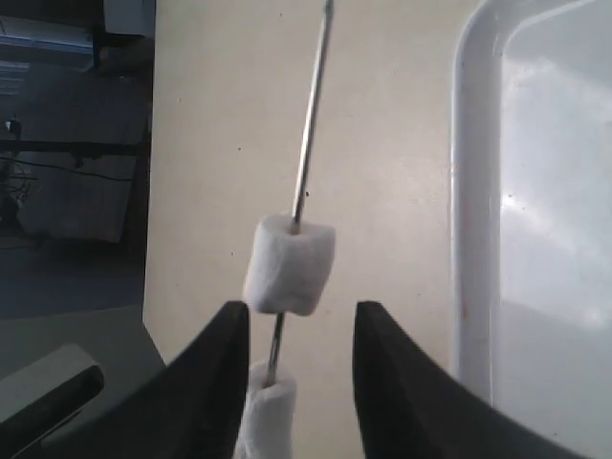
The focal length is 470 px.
From the camera, the point at x=49, y=170 is more distant than the point at x=184, y=184 by 1.02 metres.
In this image, the point at x=50, y=124 is behind the point at x=571, y=88 by roughly 1.53 metres.
The camera depth at the point at x=127, y=294 is 1.79 metres.
The depth of the point at x=46, y=214 is 1.83 metres.
